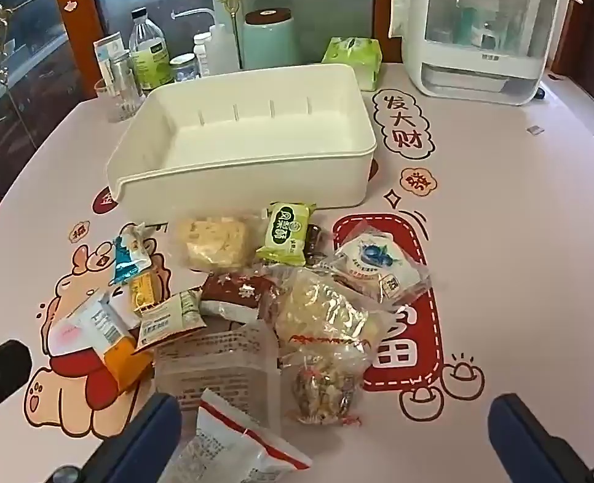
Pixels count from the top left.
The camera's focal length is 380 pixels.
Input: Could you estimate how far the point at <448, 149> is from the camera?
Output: Roughly 19.7 inches.
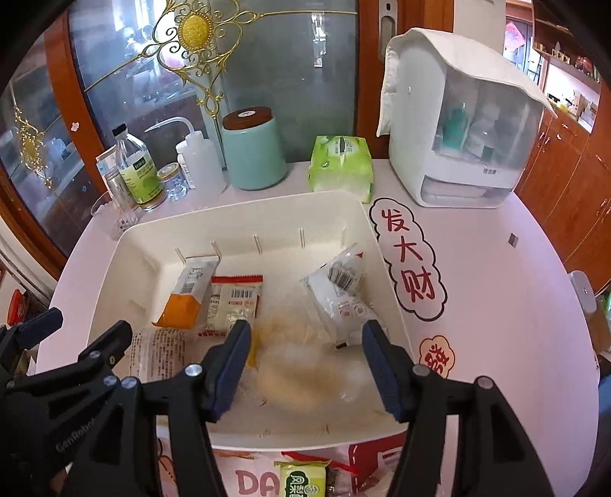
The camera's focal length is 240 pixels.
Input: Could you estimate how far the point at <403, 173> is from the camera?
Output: Roughly 14.1 inches.
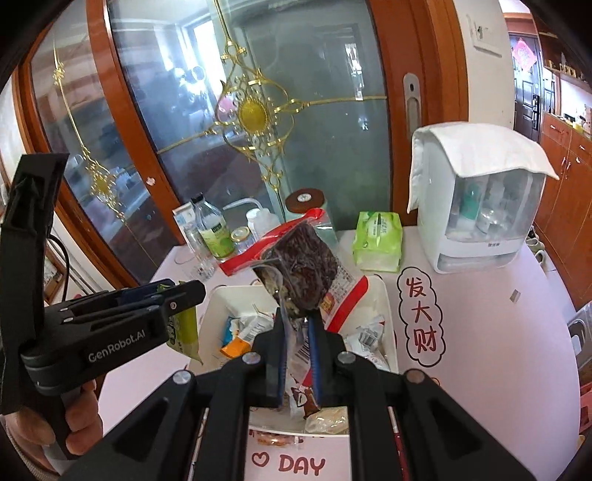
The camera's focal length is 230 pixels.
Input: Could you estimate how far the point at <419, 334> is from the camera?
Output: Roughly 13.2 inches.
